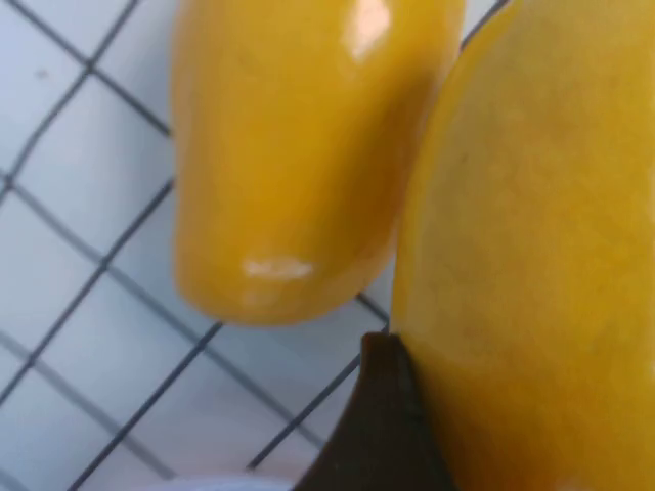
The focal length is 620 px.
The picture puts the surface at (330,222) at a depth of 5.7in.
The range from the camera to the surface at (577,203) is 2.8in.
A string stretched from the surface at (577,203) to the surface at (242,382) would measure 5.6in.
